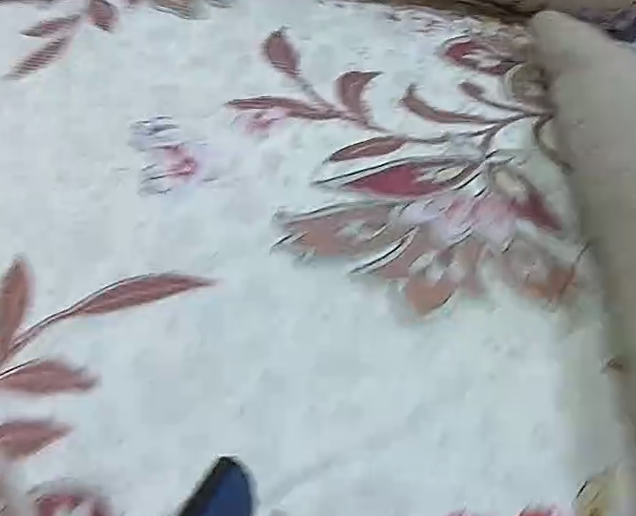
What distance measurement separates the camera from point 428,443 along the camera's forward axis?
16.7 cm

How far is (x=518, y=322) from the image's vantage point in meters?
0.194

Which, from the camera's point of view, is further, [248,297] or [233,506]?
[248,297]

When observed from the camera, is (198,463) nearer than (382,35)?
Yes

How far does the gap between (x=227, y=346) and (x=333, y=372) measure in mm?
35

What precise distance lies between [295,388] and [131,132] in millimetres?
135

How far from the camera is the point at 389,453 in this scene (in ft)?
0.539

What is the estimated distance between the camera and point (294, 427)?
0.168 metres

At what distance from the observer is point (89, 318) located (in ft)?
0.614

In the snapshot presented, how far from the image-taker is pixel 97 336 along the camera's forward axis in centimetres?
18.3

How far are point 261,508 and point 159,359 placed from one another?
5.7cm

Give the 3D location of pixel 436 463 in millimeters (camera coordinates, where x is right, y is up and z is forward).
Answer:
(34, -61, 163)

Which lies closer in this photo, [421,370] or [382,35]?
[421,370]

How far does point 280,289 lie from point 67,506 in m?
0.099

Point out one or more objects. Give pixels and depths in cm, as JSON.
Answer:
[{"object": "bedspread", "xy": [184, 260], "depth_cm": 20.2}]

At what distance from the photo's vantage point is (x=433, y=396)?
6.93 inches

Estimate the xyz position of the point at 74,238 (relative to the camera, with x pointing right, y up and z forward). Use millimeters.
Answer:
(-92, 9, 206)

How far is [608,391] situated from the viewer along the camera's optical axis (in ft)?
0.586
